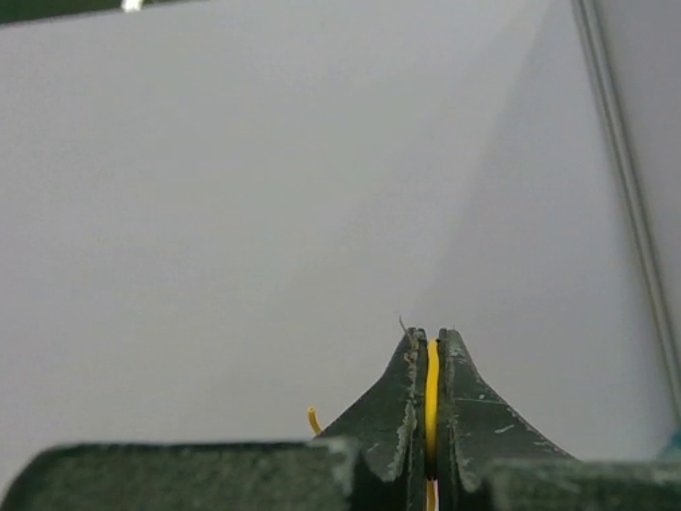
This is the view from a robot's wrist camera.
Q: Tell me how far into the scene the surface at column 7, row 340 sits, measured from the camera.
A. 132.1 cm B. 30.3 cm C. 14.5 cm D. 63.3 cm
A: D. 63.3 cm
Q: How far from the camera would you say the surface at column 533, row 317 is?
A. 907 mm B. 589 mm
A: A. 907 mm
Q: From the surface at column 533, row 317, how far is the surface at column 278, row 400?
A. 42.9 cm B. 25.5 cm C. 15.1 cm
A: A. 42.9 cm
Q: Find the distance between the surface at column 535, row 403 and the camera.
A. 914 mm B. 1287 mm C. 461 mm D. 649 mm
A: A. 914 mm
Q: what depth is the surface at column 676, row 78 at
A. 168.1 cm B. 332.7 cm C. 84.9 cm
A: C. 84.9 cm
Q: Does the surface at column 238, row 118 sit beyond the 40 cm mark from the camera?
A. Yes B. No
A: A. Yes
